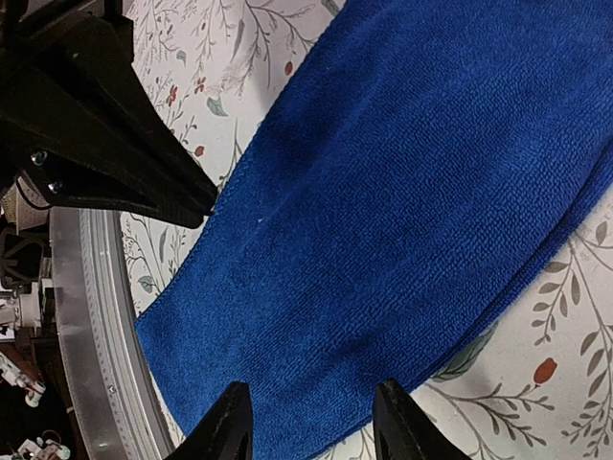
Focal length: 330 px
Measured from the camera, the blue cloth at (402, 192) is 11 cm away.
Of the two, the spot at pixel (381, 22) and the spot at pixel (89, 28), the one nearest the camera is the spot at pixel (89, 28).
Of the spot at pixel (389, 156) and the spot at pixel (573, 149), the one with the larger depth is the spot at pixel (389, 156).
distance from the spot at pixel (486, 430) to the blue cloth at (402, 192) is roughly 9 cm
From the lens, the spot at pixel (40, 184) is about 10 cm away.
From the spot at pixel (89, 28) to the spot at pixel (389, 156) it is 11 cm.
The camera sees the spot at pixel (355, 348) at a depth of 11 cm.
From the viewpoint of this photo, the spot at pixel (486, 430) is 9 cm away.
